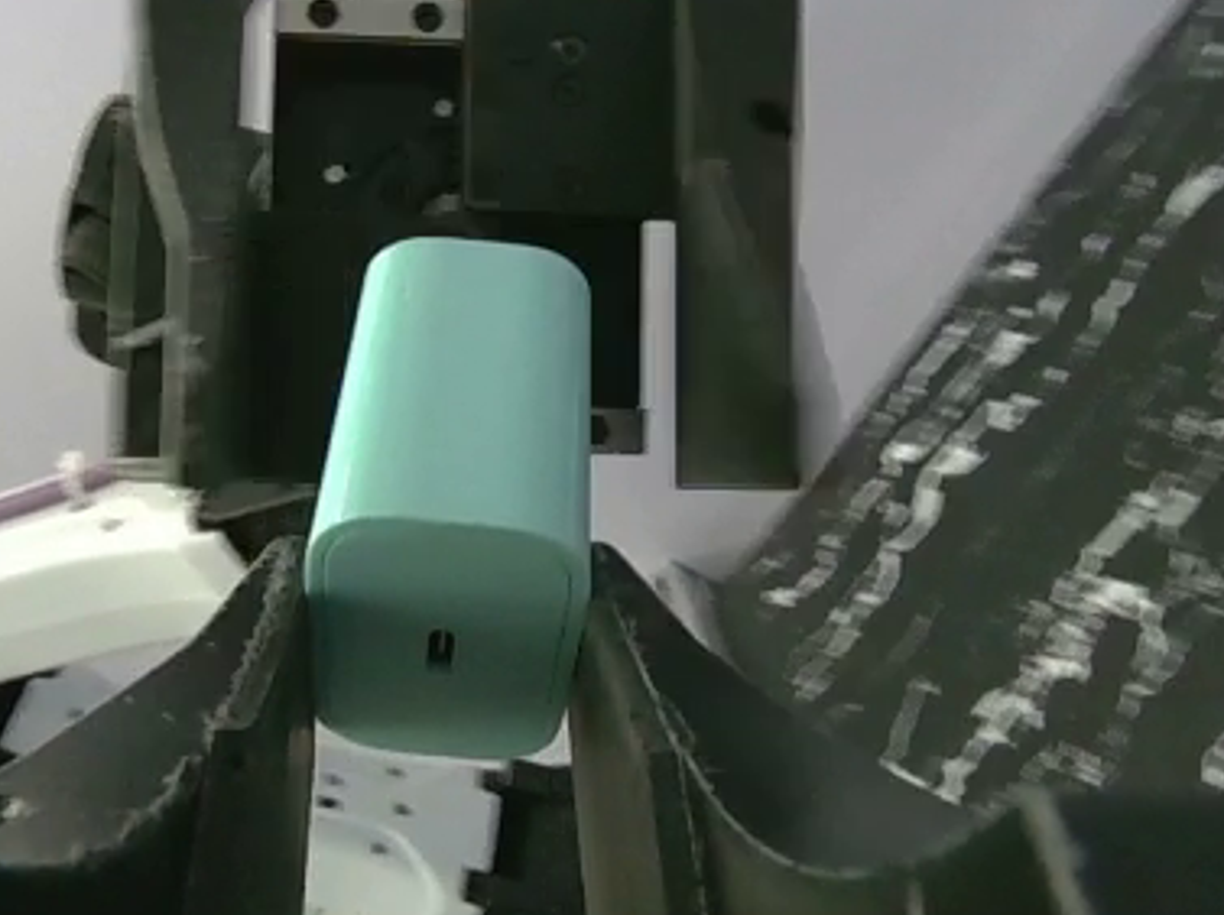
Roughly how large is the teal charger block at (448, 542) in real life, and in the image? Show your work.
Real span ≈ 5.5 cm
Edge pixels: (448, 241), (448, 754)
Span in pixels = 754 − 241 = 513 px
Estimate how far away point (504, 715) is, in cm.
13.1
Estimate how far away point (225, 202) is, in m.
0.200
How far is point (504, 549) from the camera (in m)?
0.119
